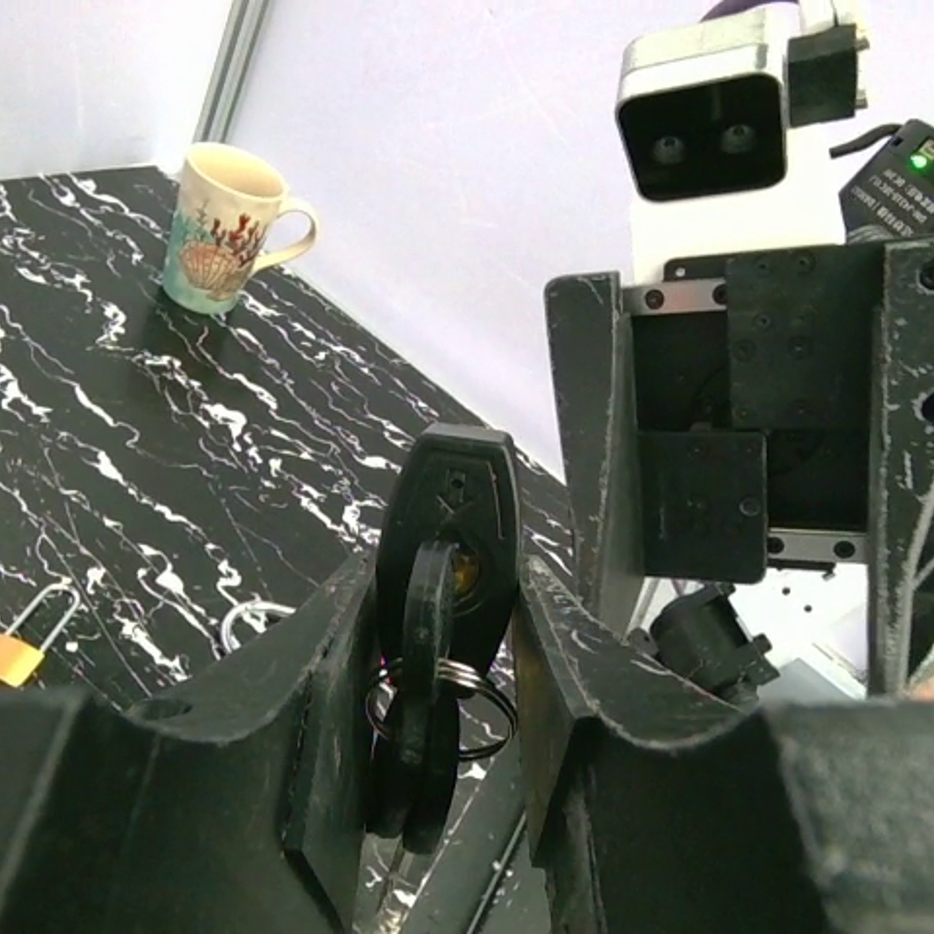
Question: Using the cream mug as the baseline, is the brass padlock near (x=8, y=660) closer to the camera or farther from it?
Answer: closer

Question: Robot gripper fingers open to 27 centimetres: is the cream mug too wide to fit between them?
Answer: no

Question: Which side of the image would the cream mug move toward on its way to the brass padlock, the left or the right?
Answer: left

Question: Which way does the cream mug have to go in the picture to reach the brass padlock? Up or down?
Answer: down

